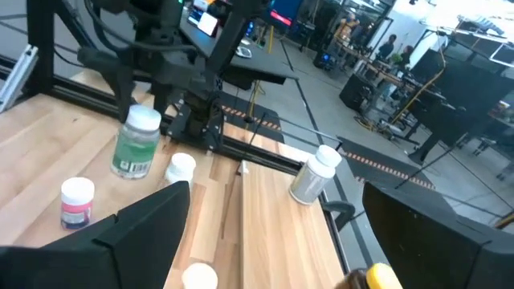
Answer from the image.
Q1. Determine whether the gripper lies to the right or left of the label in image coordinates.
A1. right

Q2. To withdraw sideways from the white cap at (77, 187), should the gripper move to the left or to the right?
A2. right

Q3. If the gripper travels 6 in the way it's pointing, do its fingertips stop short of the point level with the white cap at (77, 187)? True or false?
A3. true

